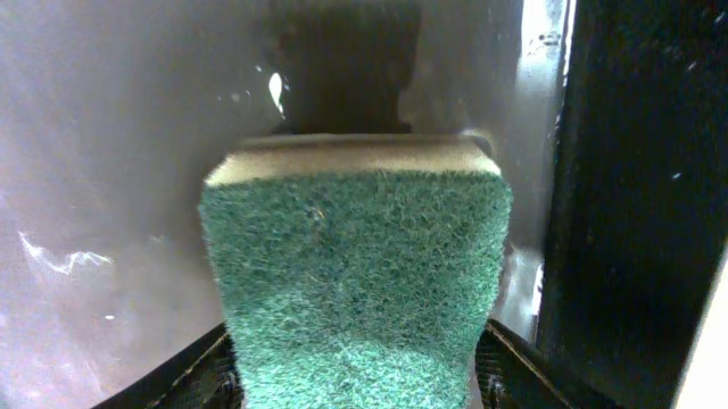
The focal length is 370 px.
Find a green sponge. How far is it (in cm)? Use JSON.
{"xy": [357, 255], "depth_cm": 7.1}
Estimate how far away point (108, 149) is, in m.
0.09
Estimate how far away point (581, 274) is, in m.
0.09
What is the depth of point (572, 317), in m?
0.10
